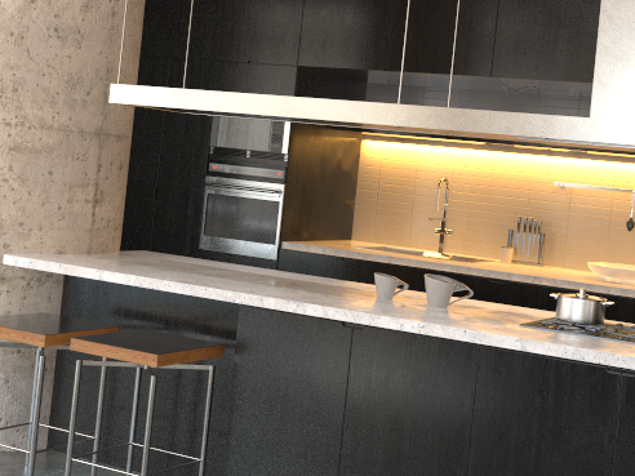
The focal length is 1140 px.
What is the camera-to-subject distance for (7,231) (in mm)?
5613

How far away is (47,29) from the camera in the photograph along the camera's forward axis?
5.58 meters

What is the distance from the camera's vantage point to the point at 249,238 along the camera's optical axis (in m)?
8.12

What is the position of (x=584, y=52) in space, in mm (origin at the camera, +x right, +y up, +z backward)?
(1629, 1136, -6847)

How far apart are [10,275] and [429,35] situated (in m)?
3.17

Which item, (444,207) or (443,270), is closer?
(443,270)

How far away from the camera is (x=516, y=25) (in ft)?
23.2

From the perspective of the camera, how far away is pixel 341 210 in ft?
28.4

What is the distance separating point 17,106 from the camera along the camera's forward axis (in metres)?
5.57

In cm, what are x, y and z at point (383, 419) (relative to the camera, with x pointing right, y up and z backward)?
(26, -70, -447)

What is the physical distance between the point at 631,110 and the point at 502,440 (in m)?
1.33

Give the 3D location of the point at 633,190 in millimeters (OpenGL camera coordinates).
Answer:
(2158, 322, -7676)

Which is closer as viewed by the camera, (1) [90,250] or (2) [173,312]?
(2) [173,312]

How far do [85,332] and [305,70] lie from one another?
3.43 metres

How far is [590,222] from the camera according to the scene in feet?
25.8

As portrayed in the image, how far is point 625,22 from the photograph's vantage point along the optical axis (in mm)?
4249

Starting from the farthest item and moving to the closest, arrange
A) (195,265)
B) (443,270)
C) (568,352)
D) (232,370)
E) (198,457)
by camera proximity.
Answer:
(443,270)
(195,265)
(198,457)
(232,370)
(568,352)

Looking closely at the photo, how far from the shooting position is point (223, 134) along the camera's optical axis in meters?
8.23

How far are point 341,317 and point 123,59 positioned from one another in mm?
2090

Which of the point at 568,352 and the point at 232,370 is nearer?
the point at 568,352

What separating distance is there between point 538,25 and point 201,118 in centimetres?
261

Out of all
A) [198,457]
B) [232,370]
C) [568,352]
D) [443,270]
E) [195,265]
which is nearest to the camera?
[568,352]

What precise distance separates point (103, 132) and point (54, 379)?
1.23 metres
